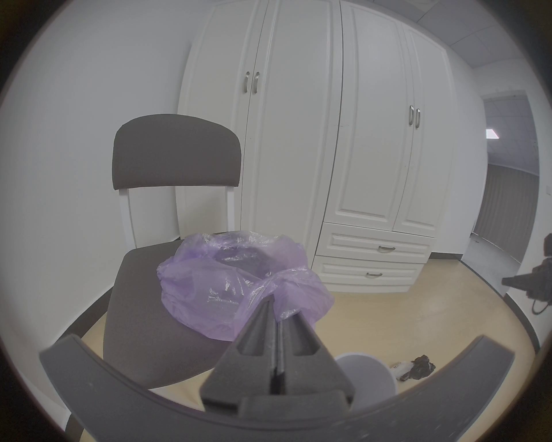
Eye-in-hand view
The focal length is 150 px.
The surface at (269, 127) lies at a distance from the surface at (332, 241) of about 61.0 centimetres.
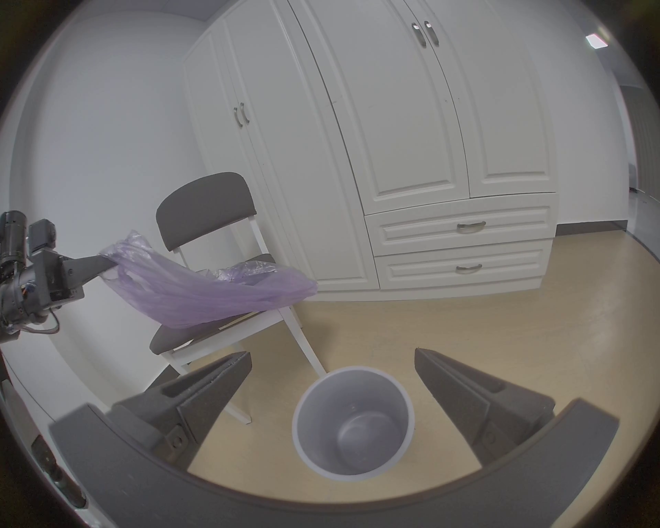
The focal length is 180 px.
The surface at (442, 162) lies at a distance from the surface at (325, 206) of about 46.9 centimetres.
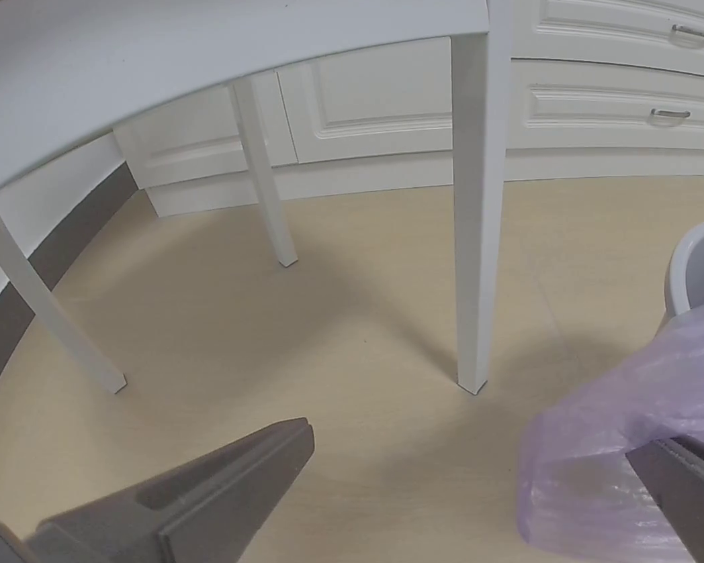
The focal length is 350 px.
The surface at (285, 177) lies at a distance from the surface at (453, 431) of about 59.1 centimetres.
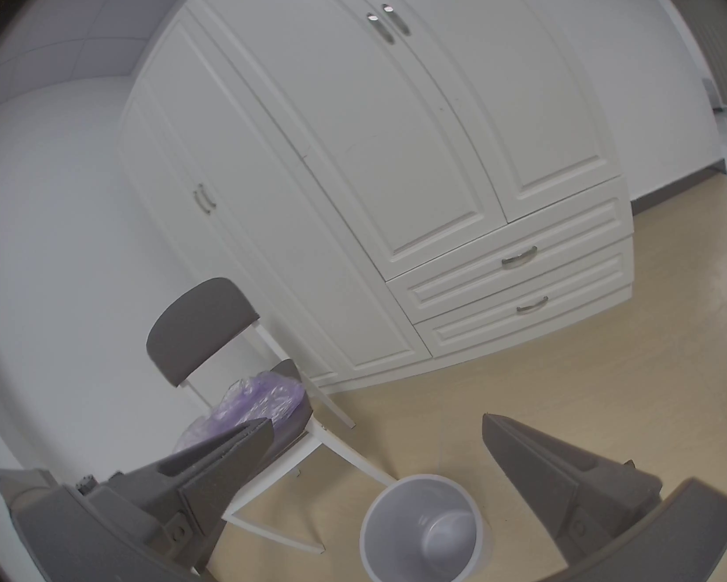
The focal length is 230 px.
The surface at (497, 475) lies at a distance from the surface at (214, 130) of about 130.6 centimetres.
